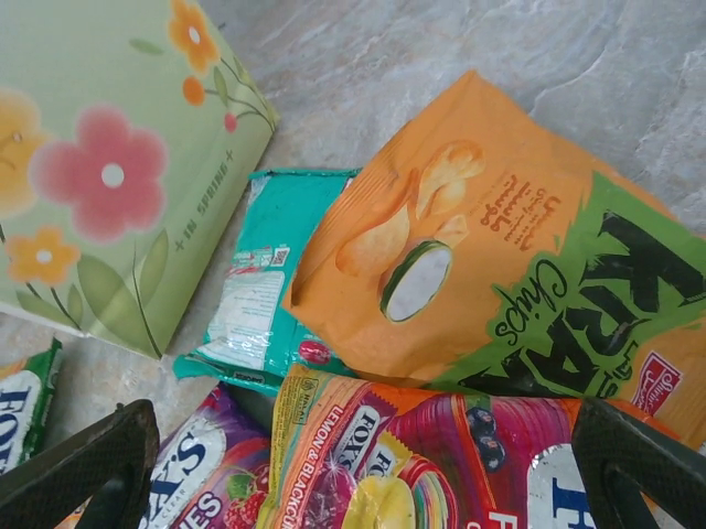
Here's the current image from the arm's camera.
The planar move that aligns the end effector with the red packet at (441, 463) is 3.0 cm to the right and 6.9 cm down.
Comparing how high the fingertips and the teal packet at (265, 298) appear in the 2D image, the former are lower.
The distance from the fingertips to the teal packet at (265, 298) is 15.9 cm.
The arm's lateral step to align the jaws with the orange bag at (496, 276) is 5.6 cm to the right.
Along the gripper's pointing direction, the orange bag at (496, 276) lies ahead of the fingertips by 9.3 cm.
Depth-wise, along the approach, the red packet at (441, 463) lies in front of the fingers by 4.6 cm.
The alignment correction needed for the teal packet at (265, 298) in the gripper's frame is 5.6 cm to the left and 5.0 cm down.
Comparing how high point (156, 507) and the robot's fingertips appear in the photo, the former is lower.
